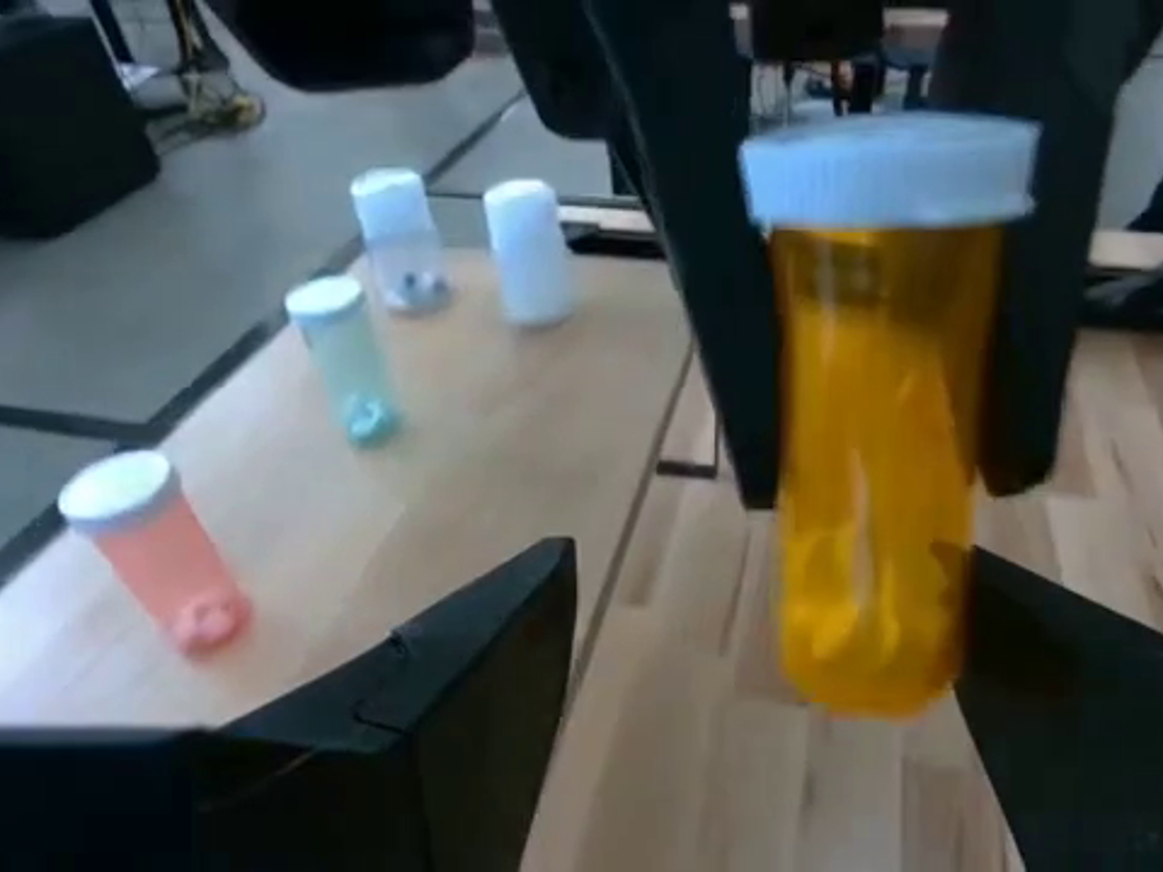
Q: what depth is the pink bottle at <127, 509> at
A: approximately 199 mm
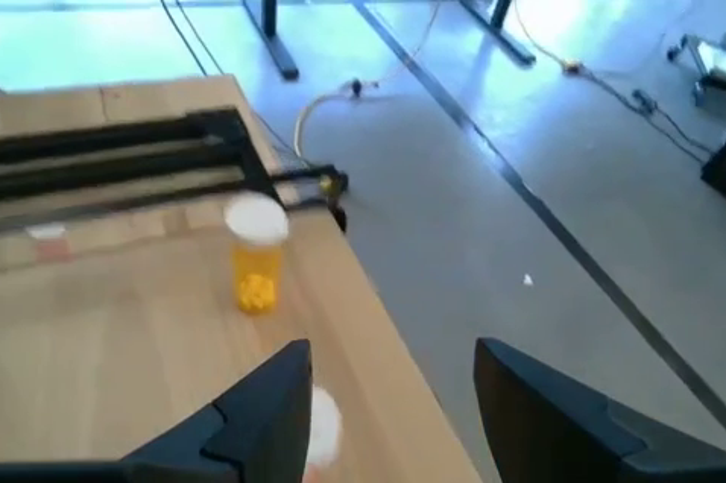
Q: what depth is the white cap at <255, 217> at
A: approximately 212 mm
